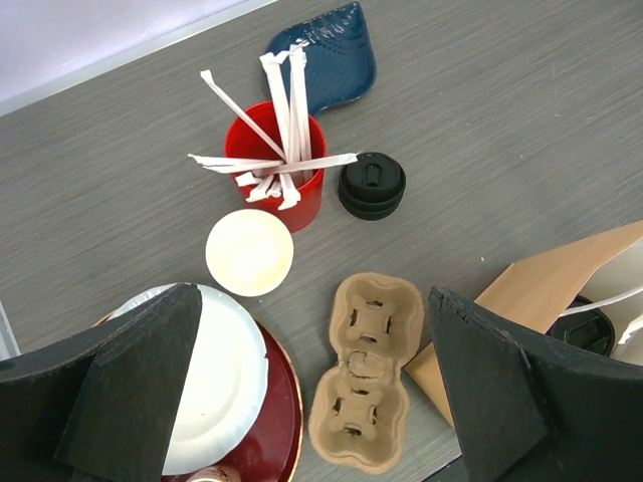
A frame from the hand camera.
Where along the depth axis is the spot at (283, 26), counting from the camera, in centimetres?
62.1 centimetres
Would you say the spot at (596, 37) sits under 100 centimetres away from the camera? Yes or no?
yes
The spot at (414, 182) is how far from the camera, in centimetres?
56.5 centimetres
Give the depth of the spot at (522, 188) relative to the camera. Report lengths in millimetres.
571 millimetres
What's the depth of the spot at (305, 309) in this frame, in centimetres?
51.6 centimetres
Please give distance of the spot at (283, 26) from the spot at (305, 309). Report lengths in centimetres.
44.5 centimetres
